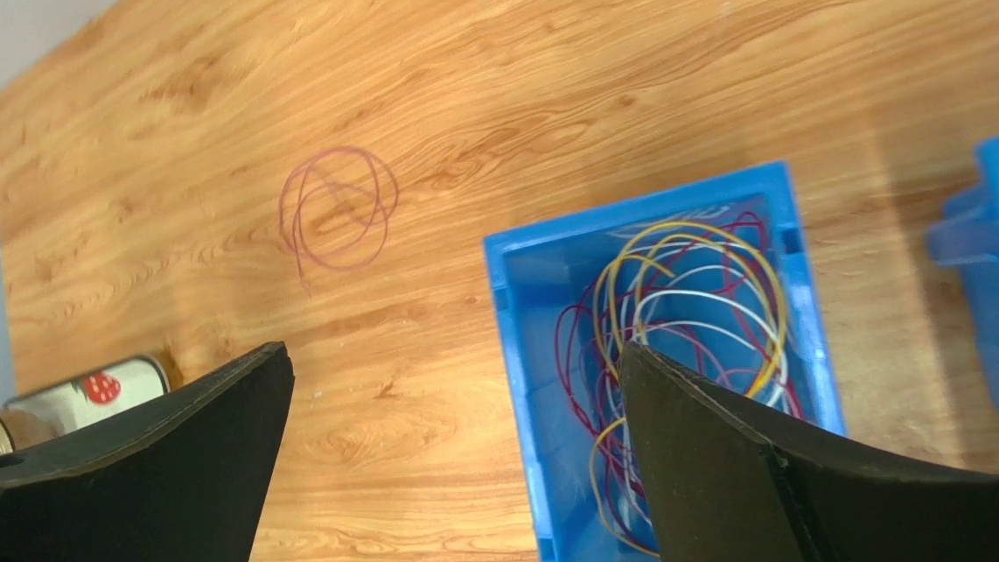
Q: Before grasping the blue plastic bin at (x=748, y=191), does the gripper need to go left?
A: no
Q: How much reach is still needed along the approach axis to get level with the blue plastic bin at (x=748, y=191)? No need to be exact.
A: about 11cm
